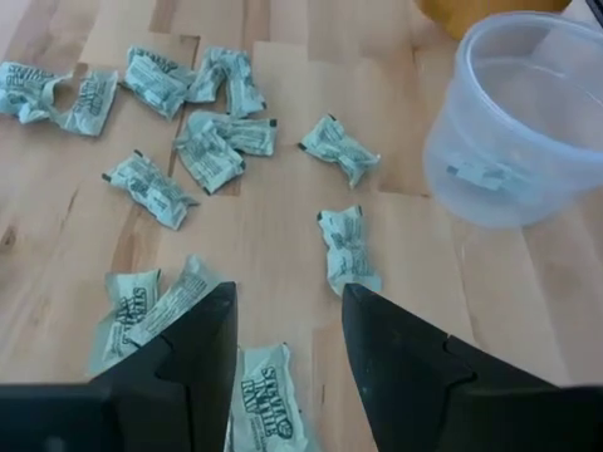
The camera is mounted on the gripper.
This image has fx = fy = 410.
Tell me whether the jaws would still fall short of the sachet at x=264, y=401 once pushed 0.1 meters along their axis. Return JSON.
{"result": false}
